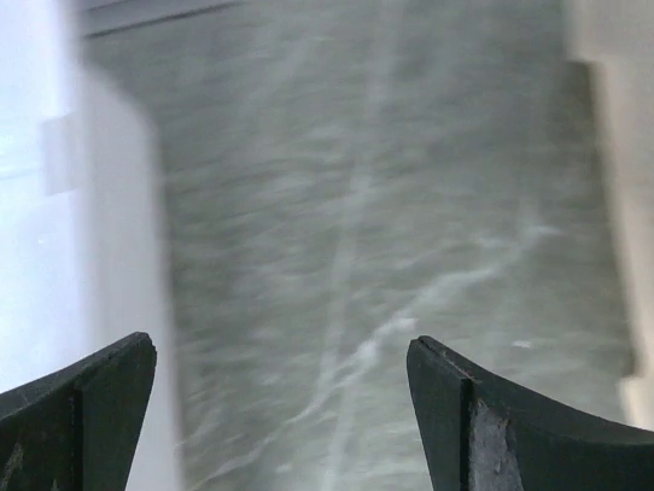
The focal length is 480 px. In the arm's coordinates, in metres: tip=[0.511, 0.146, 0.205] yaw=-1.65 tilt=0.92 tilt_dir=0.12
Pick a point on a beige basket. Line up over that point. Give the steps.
Beige basket: pixel (642, 157)
Going straight down, the gripper lands at: (361, 313)
Gap right in the picture ≈ 0.180 m
Gap up in the picture ≈ 0.104 m
Picture right, in the arm's axes = (cos(yaw), sin(yaw)) = (cos(-1.65), sin(-1.65)) = (-0.079, -0.997)
Picture up, in the arm's axes = (-sin(yaw), cos(yaw)) = (0.997, -0.079)
Move = gap right × picture right + gap up × picture up = 0.180 × (-0.079, -0.997) + 0.104 × (0.997, -0.079) = (0.089, -0.188) m
Target = tip + move = (0.511, 0.146) + (0.089, -0.188) = (0.600, -0.042) m
Distance to move = √(0.089² + (-0.188)²) = 0.208 m
Lined up to begin with (within 0.02 m)? 0.208 ≥ 0.02, so no
